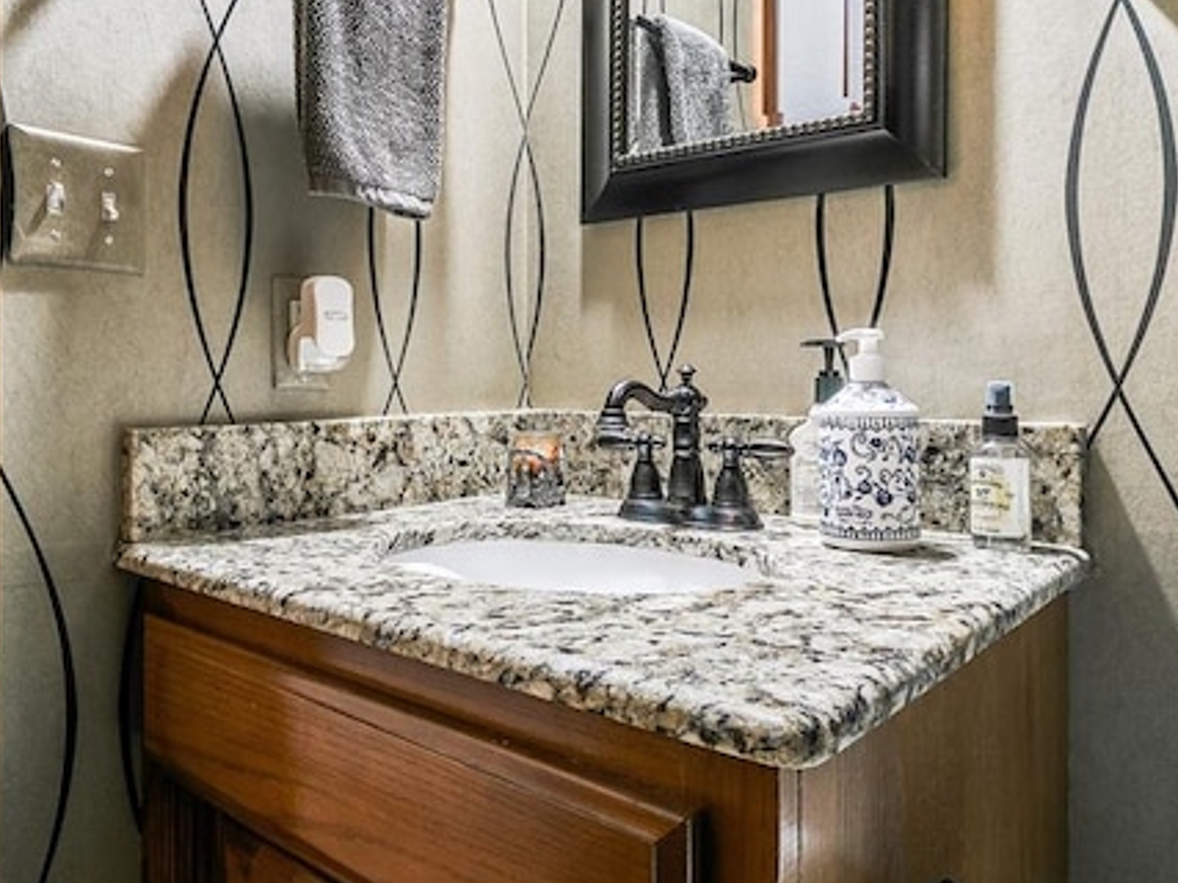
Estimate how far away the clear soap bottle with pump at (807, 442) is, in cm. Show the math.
Edges: (828, 336), (801, 525)
Physical size ~ 19.3 cm
Size in pixels = sqrt((828 - 801)**2 + (525 - 336)**2) = 191 px
Focal length ~ 940 px
Depth = focal length * physical size / size in pixels = 940 * 19.3 / 191 = 95.0 cm
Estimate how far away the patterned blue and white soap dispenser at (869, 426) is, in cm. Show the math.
Edges: (869, 328), (869, 552)
Physical size ~ 19.0 cm
Size in pixels = 552 - 328 = 224 px
Depth = focal length * physical size / size in pixels = 940 * 19.0 / 224 = 79.7 cm
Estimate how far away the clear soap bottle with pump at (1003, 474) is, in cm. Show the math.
Edges: (999, 380), (999, 545)
Physical size ~ 14.3 cm
Size in pixels = 545 - 380 = 165 px
Depth = focal length * physical size / size in pixels = 940 * 14.3 / 165 = 81.5 cm
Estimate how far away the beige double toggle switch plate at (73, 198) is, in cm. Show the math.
Edges: (73, 135), (73, 270)
Physical size ~ 12.1 cm
Size in pixels = 270 - 135 = 135 px
Depth = focal length * physical size / size in pixels = 940 * 12.1 / 135 = 84.3 cm
